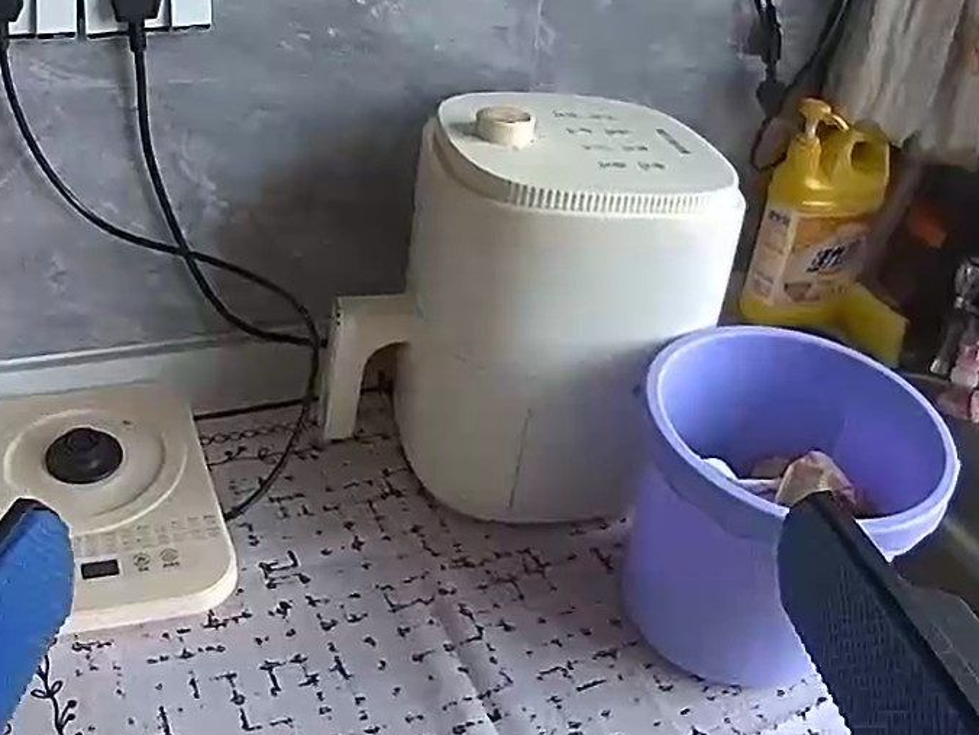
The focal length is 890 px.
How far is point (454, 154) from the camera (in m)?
0.541
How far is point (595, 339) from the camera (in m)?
0.532
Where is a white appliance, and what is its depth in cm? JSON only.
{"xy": [578, 226], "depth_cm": 49.6}
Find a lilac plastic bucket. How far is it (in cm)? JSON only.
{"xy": [739, 397], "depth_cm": 56.0}
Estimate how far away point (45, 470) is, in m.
0.570
